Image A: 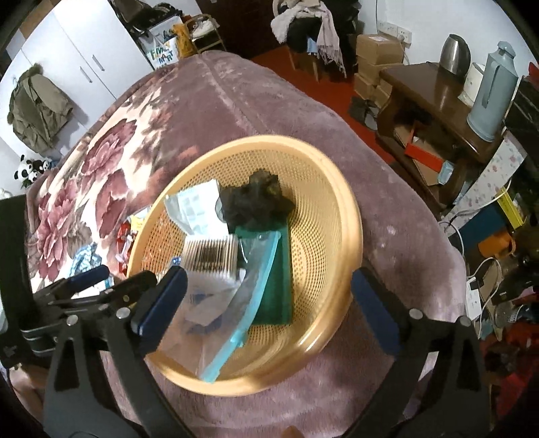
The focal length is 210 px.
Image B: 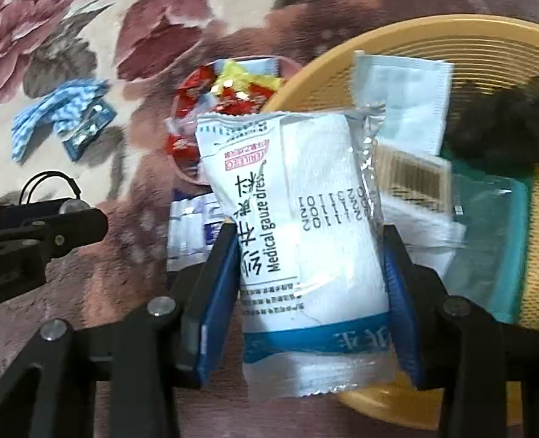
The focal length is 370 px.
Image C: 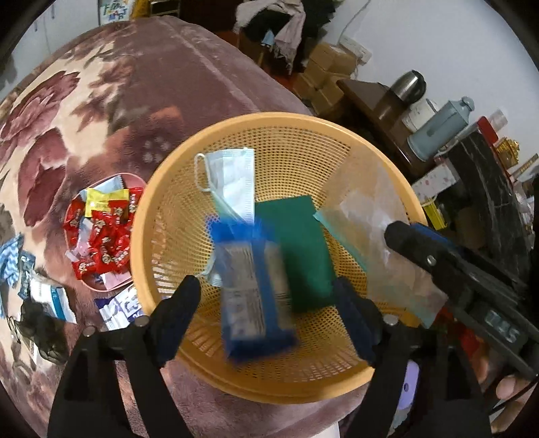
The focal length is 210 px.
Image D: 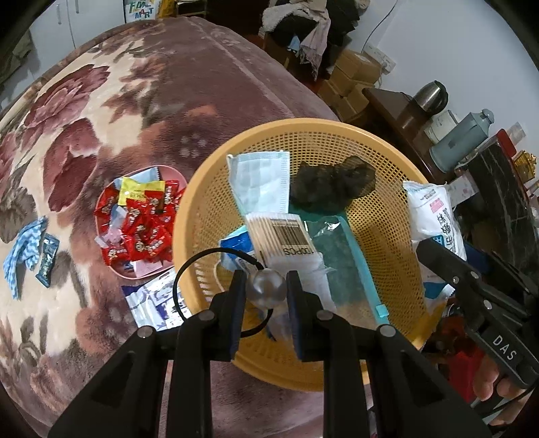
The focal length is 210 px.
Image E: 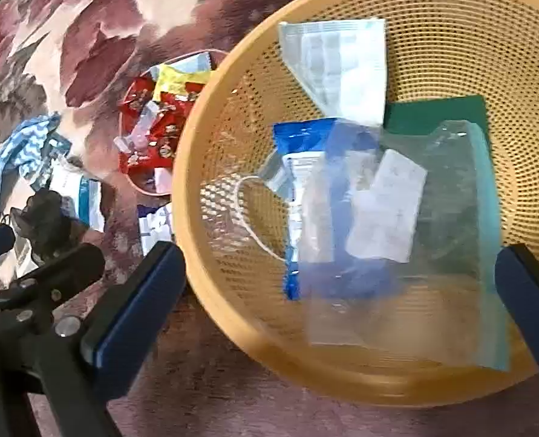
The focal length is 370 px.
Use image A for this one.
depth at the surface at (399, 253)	23.0 cm
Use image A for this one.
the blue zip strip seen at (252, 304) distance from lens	18.2 cm
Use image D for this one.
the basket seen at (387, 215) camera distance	24.7 cm
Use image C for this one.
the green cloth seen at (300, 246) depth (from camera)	24.9 cm
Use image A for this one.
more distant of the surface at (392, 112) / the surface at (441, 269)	the surface at (392, 112)
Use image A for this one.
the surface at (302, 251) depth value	25.2 cm
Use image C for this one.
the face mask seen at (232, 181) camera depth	23.3 cm
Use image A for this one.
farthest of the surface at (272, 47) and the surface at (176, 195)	the surface at (272, 47)
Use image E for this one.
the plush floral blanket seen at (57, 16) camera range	55.5 cm
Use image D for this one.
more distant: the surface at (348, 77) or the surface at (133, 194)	the surface at (348, 77)
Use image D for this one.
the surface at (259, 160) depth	23.2 cm
